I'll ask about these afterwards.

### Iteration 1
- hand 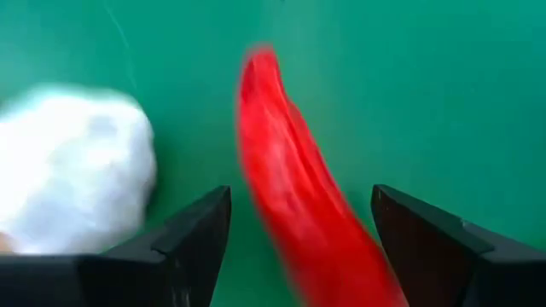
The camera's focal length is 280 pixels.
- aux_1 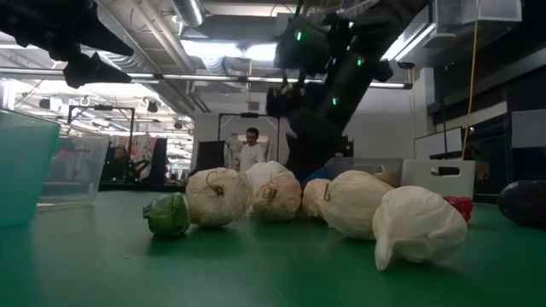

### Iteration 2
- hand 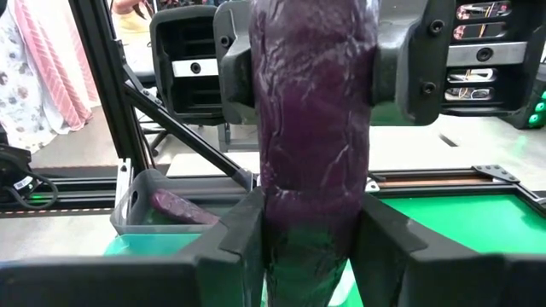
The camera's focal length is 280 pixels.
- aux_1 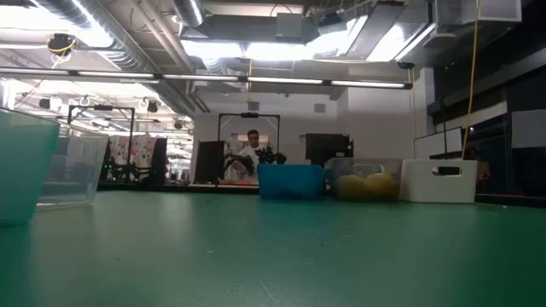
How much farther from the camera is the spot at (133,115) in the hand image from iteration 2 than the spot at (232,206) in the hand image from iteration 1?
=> 33.0 centimeters
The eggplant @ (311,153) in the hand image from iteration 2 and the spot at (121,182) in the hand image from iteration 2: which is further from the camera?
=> The spot at (121,182) in the hand image from iteration 2
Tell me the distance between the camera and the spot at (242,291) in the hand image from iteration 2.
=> About 6.5 centimeters
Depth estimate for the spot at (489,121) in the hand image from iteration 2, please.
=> About 287.2 centimeters
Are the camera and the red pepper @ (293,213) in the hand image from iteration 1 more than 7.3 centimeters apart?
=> Yep
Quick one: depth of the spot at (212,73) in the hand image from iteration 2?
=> About 16.5 centimeters
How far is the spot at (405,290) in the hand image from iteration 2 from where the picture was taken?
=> About 6.0 centimeters
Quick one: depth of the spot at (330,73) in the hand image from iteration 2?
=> About 7.2 centimeters
